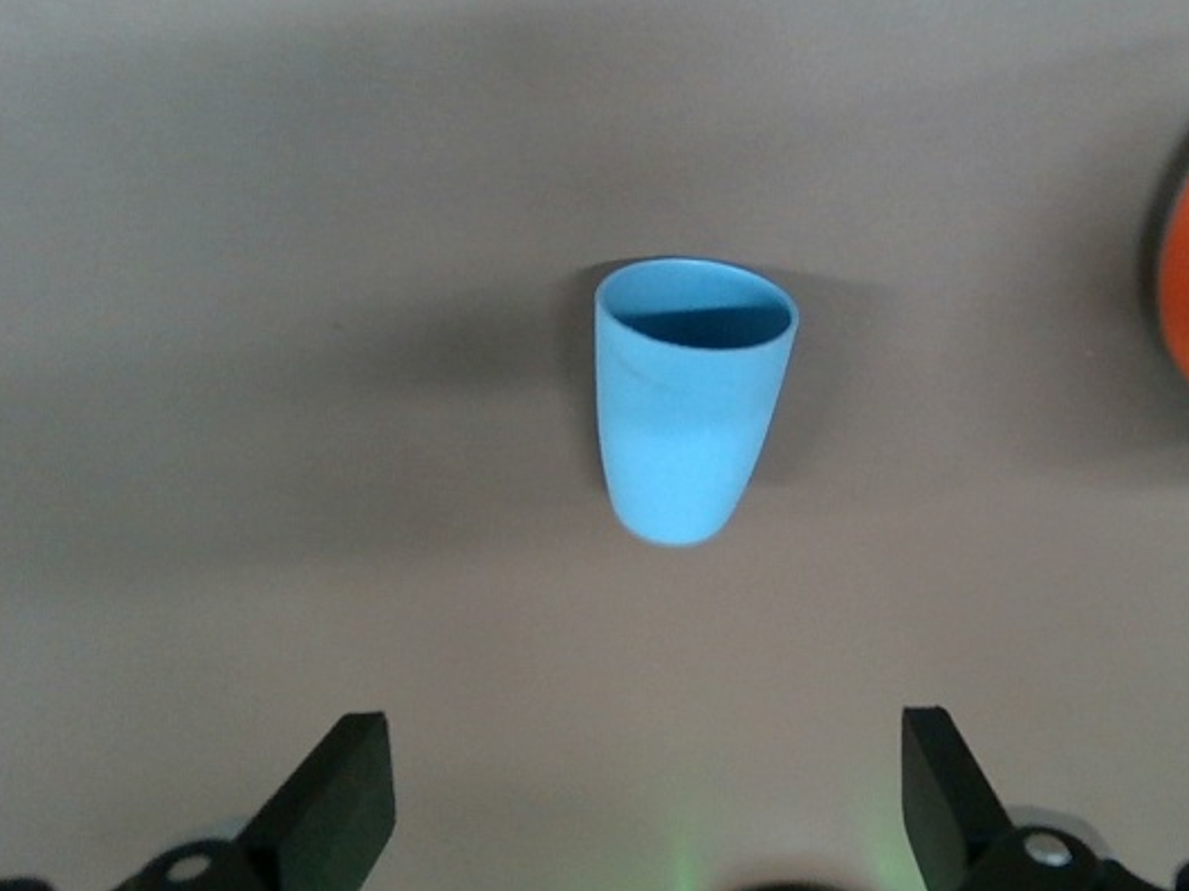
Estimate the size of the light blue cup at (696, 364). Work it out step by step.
Physical span ≈ 12.0 cm
Endpoints: (696, 259), (696, 542)
Span in pixels = 542 - 259 = 283 px
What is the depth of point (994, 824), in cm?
11.3
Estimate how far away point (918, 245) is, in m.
0.358
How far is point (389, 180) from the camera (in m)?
0.348
